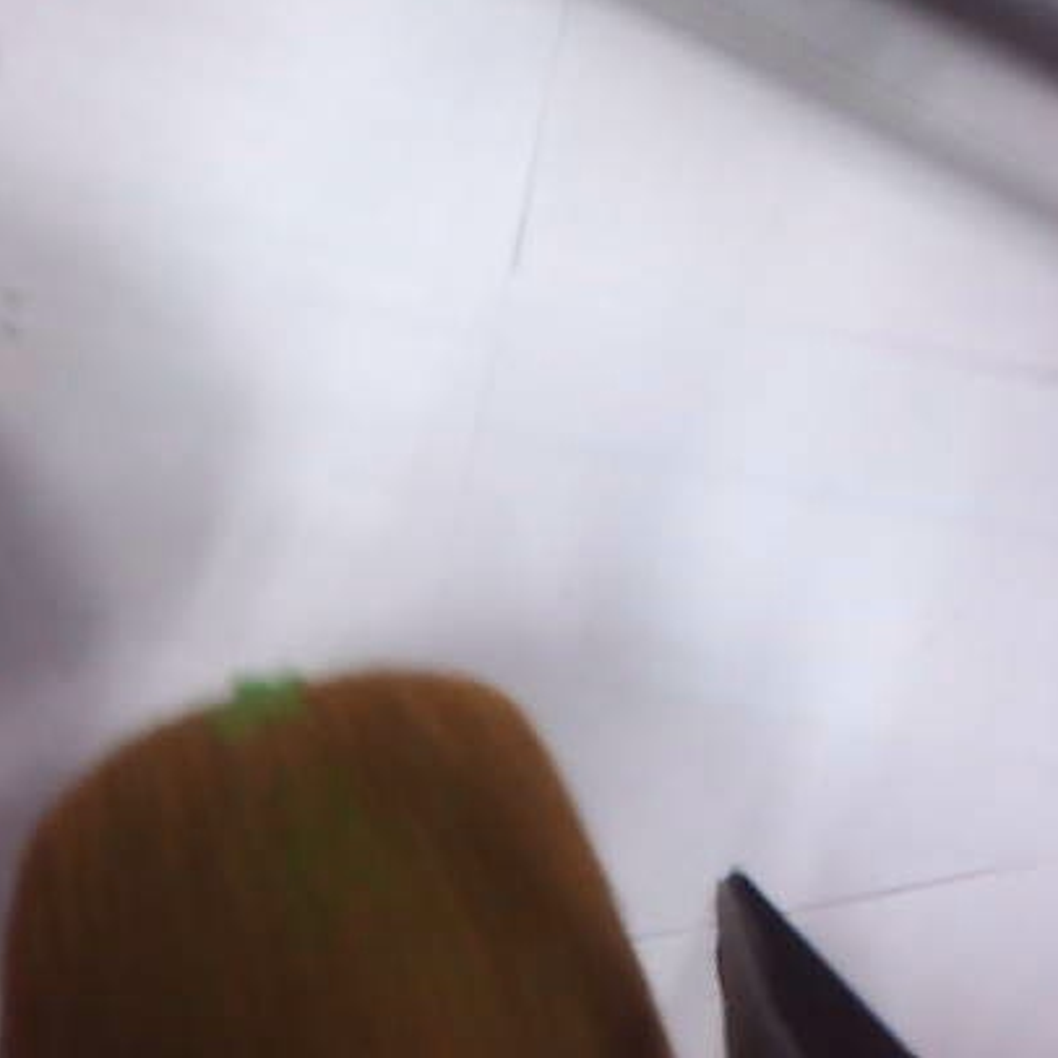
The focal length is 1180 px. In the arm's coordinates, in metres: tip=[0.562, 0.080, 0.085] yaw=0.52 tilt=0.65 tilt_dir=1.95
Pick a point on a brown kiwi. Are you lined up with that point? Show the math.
Brown kiwi: pixel (308, 848)
Where the gripper would land if it went straight down: (316, 890)
Offset right in the picture ≈ 0.000 m
Offset up in the picture ≈ 0.004 m
Picture right, in the arm's axes = (cos(yaw), sin(yaw)) = (cos(0.52), sin(0.52)) = (0.868, 0.497)
Picture up, in the arm's axes = (-sin(yaw), cos(yaw)) = (-0.497, 0.868)
Move = offset right × picture right + offset up × picture up = 0.000 × (0.868, 0.497) + 0.004 × (-0.497, 0.868) = (-0.002, 0.003) m
Target = tip + move = (0.562, 0.080) + (-0.002, 0.003) = (0.560, 0.083) m
Distance to move = √((-0.002)² + 0.003²) = 0.004 m
Lined up (within 0.02 m)? 0.004 < 0.02, so yes
